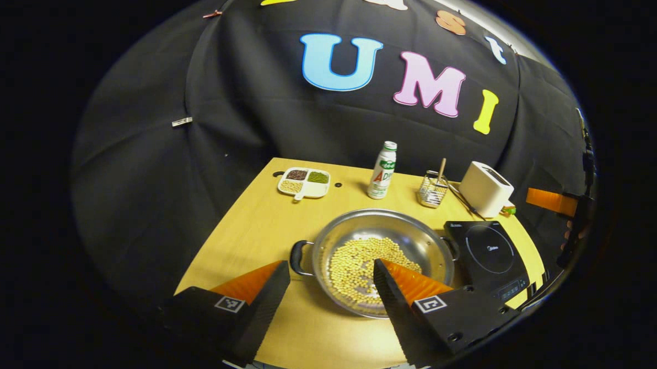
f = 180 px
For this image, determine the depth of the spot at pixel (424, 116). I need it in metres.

~0.664 m.

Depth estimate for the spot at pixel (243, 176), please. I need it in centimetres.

~77.1 cm.

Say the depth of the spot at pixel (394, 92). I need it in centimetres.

~61.2 cm.

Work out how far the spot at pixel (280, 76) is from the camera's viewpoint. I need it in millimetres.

~555 mm.

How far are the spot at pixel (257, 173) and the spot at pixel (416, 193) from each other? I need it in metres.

~0.693 m.

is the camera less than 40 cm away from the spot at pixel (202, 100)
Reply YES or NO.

NO.

